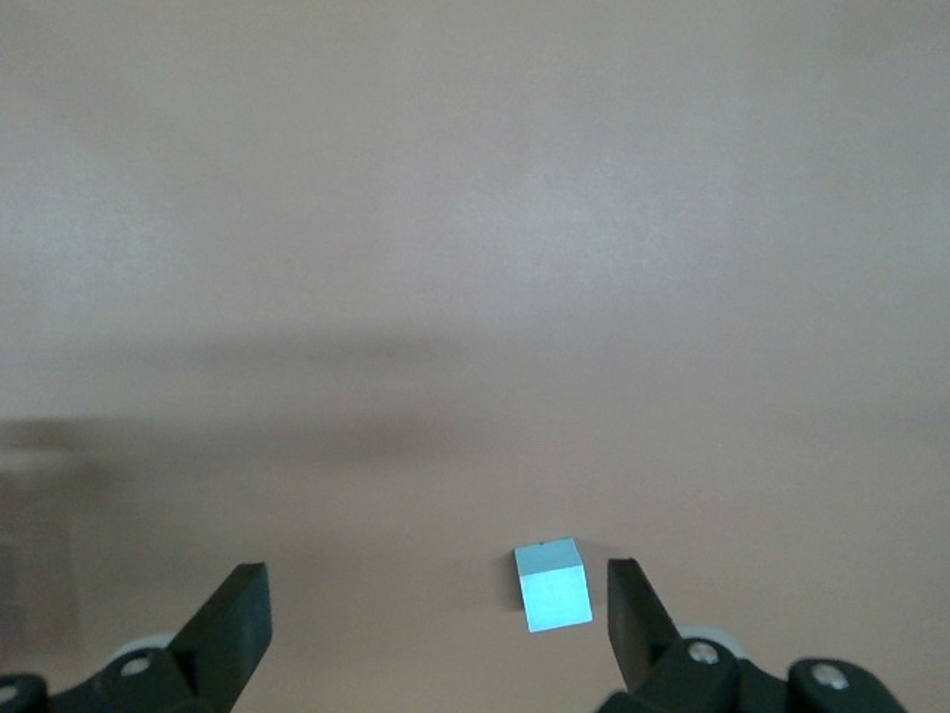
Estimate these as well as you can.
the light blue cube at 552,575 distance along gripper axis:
35.6 cm
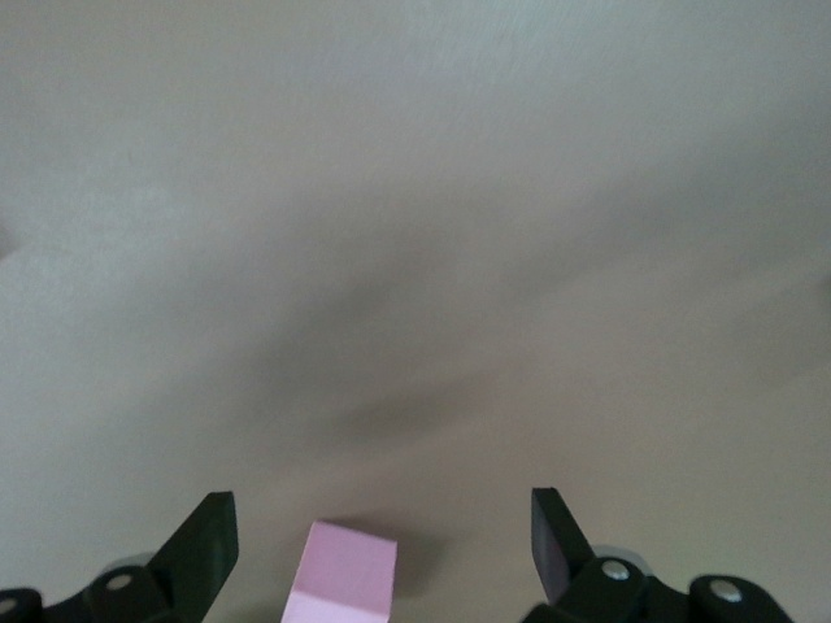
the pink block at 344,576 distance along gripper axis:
14.4 cm
